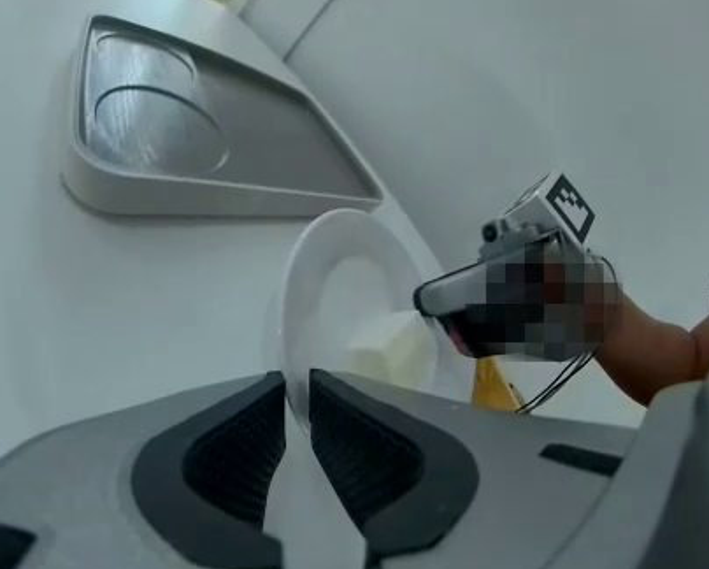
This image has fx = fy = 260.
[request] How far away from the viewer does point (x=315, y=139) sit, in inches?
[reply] About 11.7 inches
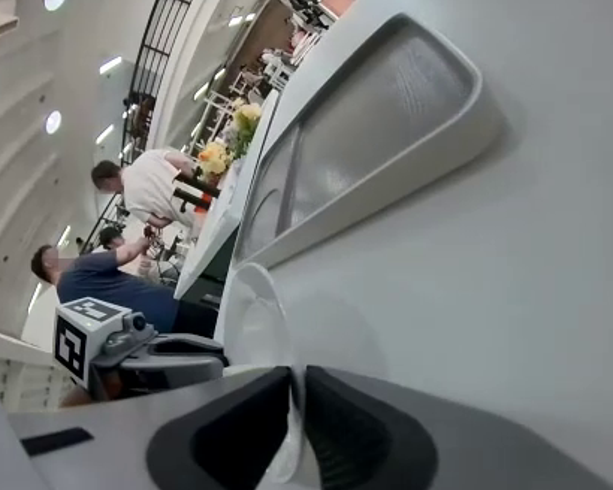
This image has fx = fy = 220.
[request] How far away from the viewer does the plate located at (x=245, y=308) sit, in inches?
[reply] About 6.6 inches
